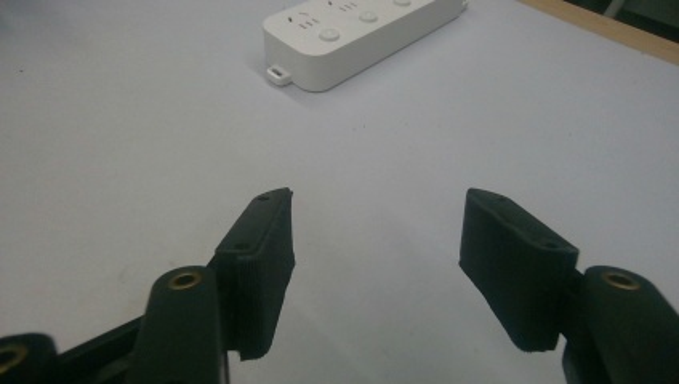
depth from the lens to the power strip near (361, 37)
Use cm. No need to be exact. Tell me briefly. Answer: I'd say 26 centimetres.
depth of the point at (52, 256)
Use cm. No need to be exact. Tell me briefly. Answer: I'd say 17 centimetres.
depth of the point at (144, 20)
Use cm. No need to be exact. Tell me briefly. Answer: I'd say 31 centimetres.
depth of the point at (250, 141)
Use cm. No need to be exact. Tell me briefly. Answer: I'd say 23 centimetres.
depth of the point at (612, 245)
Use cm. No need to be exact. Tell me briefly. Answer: I'd say 20 centimetres.
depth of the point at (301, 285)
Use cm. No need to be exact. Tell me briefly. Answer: I'd say 17 centimetres.
